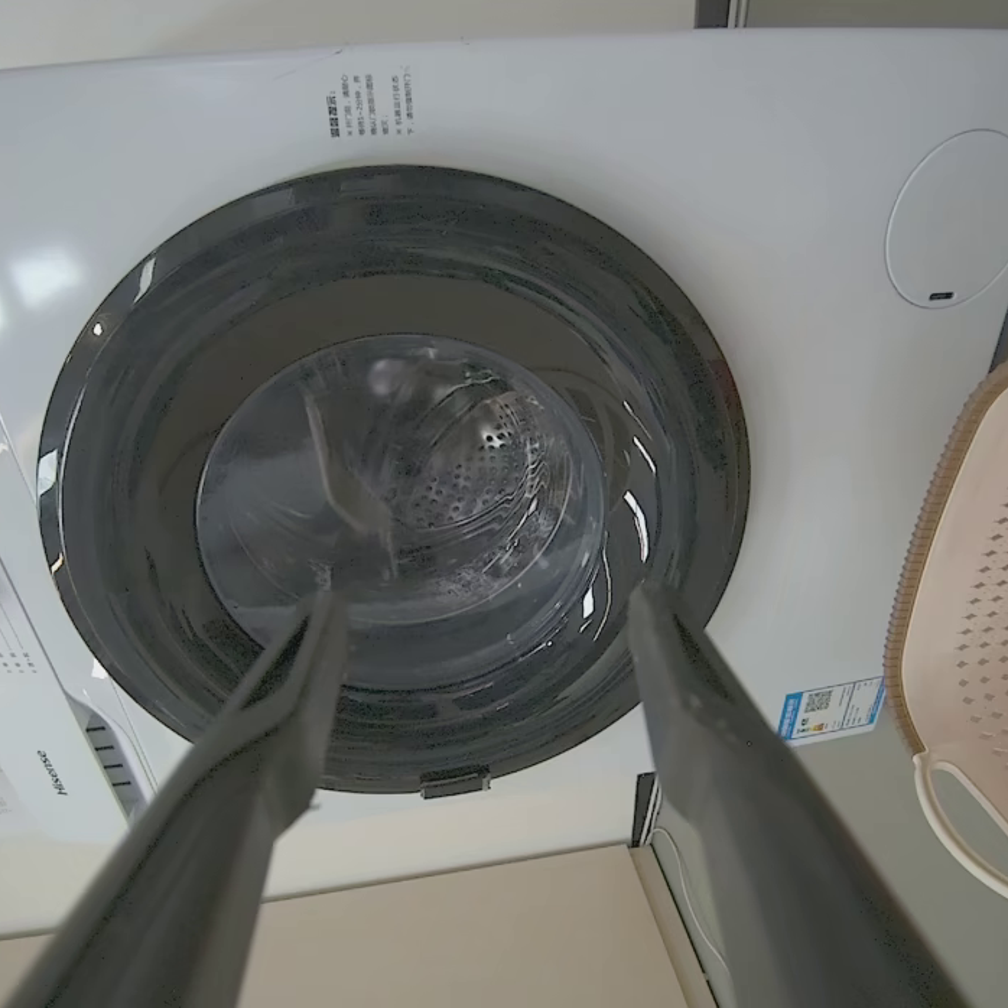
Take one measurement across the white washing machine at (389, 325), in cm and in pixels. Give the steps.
Physical span ≈ 55.6 cm
Edge pixels: (369, 48), (425, 797)
Apparent span = √((425 - 369)² + (797 - 48)²) = 751 px
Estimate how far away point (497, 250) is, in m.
0.436
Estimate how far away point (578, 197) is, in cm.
43.9
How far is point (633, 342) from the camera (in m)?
0.474
